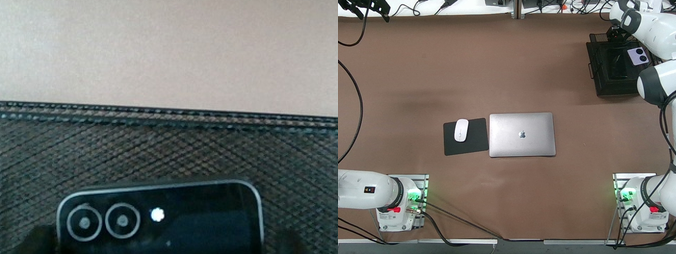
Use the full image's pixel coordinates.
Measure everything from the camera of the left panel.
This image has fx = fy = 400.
Let me know the depth of the surface at (240, 221). Roughly is fine. -> It's roughly 6 inches from the lens.
How far is the surface at (73, 7) from where the picture was taken? Roughly is fine. -> About 9 inches from the camera.
Estimate depth: the surface at (248, 43). Roughly is fine. -> The depth is 9 inches.
I need to know which is nearer the camera, the surface at (2, 105) or the surface at (94, 209). -> The surface at (94, 209) is closer to the camera.
How far from the camera would you say the surface at (233, 90) is? Roughly is fine. -> Roughly 9 inches from the viewpoint.
